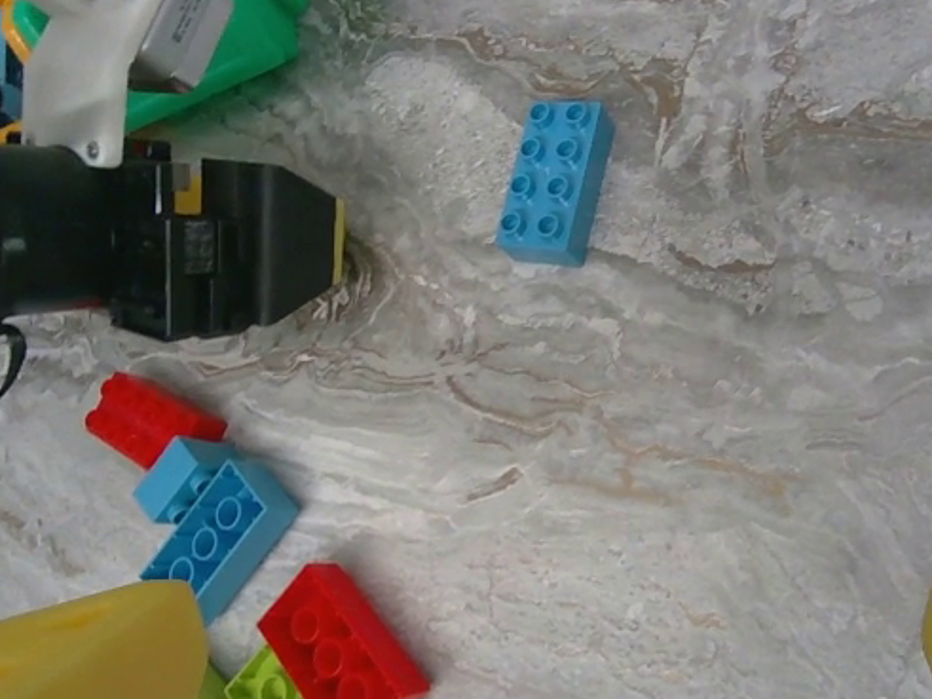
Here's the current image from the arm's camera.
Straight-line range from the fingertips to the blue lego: 215 millimetres.
